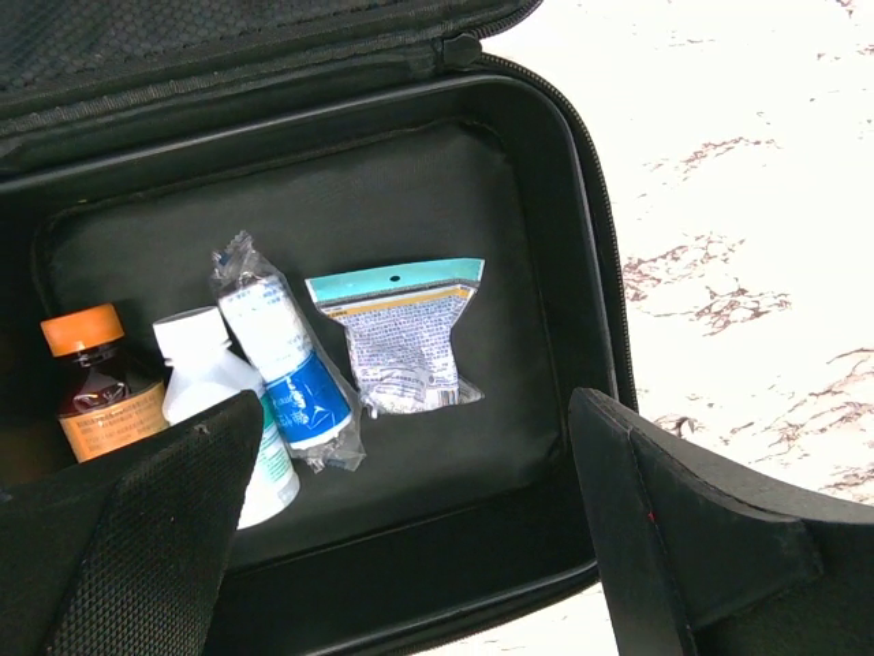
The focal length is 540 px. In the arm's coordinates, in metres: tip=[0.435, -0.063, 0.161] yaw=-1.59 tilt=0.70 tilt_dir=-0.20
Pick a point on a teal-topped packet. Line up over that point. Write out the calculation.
Teal-topped packet: at (400, 340)
Where the gripper would land: (392, 333)
Offset right in the image ≈ 0.004 m
Offset up in the image ≈ -0.004 m
Image right, in the arm's axes = (cos(yaw), sin(yaw)) = (cos(-1.59), sin(-1.59)) = (-0.019, -1.000)
Image up, in the arm's axes = (-sin(yaw), cos(yaw)) = (1.000, -0.019)
Move = offset right × image right + offset up × image up = 0.004 × (-0.019, -1.000) + (-0.004) × (1.000, -0.019) = (-0.004, -0.004) m
Goal = tip + move = (0.435, -0.063) + (-0.004, -0.004) = (0.431, -0.067) m
Distance to move = √((-0.004)² + (-0.004)²) = 0.006 m
Lined up before the move (within 0.02 m)? 0.006 < 0.02, so yes
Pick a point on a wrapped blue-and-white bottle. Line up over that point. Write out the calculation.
Wrapped blue-and-white bottle: at (284, 366)
Where the gripper would land: (392, 333)
Offset right in the image ≈ -0.049 m
Offset up in the image ≈ -0.013 m
Image right, in the arm's axes = (cos(yaw), sin(yaw)) = (cos(-1.59), sin(-1.59)) = (-0.019, -1.000)
Image up, in the arm's axes = (-sin(yaw), cos(yaw)) = (1.000, -0.019)
Move = offset right × image right + offset up × image up = -0.049 × (-0.019, -1.000) + (-0.013) × (1.000, -0.019) = (-0.012, 0.049) m
Goal = tip + move = (0.435, -0.063) + (-0.012, 0.049) = (0.423, -0.014) m
Distance to move = √((-0.012)² + 0.049²) = 0.050 m
Lined up before the move (within 0.02 m)? 0.050 ≥ 0.02, so no
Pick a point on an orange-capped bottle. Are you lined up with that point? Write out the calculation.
Orange-capped bottle: at (85, 390)
Where the gripper would land: (392, 333)
Offset right in the image ≈ -0.133 m
Offset up in the image ≈ -0.019 m
Image right, in the arm's axes = (cos(yaw), sin(yaw)) = (cos(-1.59), sin(-1.59)) = (-0.019, -1.000)
Image up, in the arm's axes = (-sin(yaw), cos(yaw)) = (1.000, -0.019)
Move = offset right × image right + offset up × image up = -0.133 × (-0.019, -1.000) + (-0.019) × (1.000, -0.019) = (-0.016, 0.133) m
Goal = tip + move = (0.435, -0.063) + (-0.016, 0.133) = (0.419, 0.070) m
Distance to move = √((-0.016)² + 0.133²) = 0.134 m
Lined up (within 0.02 m)? 0.134 ≥ 0.02, so no
